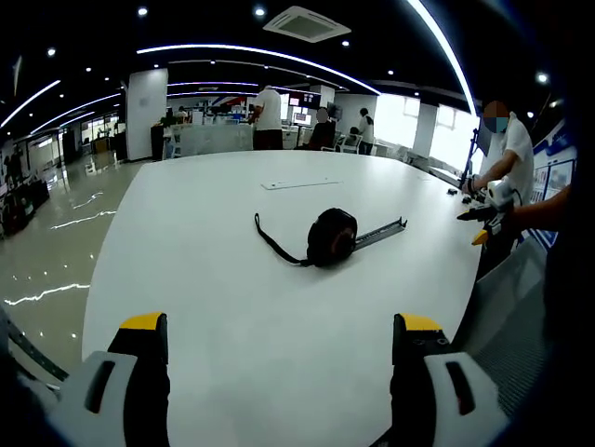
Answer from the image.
Distance of the case located at x=332, y=237 from the lens?
Around 0.9 feet
Distance of pixel x=155, y=103 from the lens?
Around 12.3 feet
Distance of pixel x=177, y=330 from the lens?
Around 0.6 feet
Distance of pixel x=212, y=265 from the lens?
Around 0.9 feet
Distance of pixel x=384, y=96 from the lens?
Around 15.9 feet
Distance of pixel x=175, y=181 from the lens?
Around 1.9 feet
Compare pixel x=164, y=95 with pixel x=280, y=116: which one is closer to the camera?
Pixel x=280, y=116
